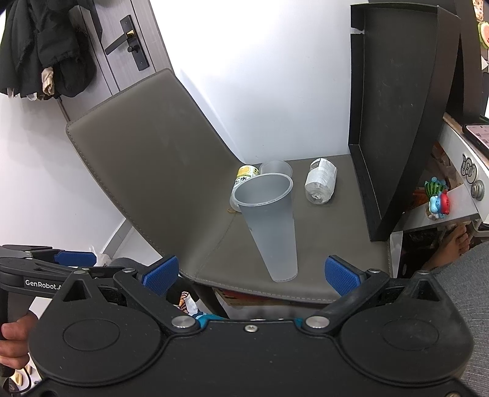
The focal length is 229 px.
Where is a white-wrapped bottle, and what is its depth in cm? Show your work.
Location: (321, 180)
Opposite edges: (306, 178), (336, 184)
Apparent size = sqrt((336 - 306)**2 + (184 - 178)**2) = 31 px
Real size ~ 6.9 cm
Depth = focal length * real size / apparent size = 229 * 6.9 / 31 = 51.0 cm
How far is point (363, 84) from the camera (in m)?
0.465
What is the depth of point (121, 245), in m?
1.064
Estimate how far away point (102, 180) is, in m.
0.352
